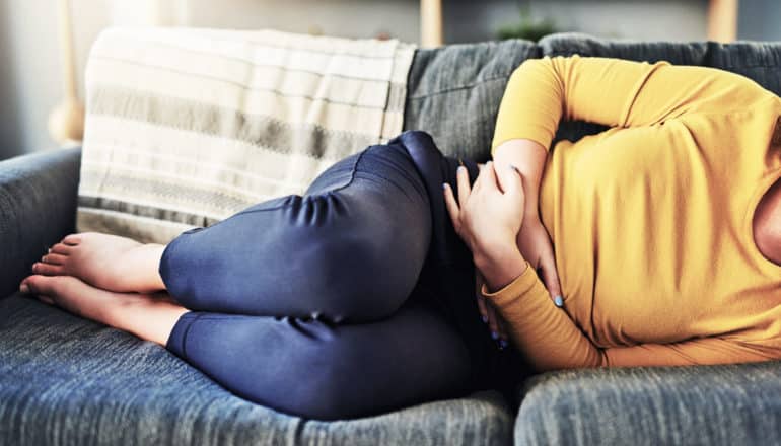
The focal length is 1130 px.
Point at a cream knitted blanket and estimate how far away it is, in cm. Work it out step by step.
Location: (225, 120)
Edges: (82, 159), (408, 71)
Span in the image = √((408 - 82)² + (159 - 71)²) = 338 px
Real span ≈ 57.0 cm
Distance = focal length × real span / span in the image = 1130 × 57.0 / 338 = 190.6 cm
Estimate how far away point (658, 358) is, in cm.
148.3
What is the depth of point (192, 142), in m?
1.91
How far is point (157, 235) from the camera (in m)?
1.89
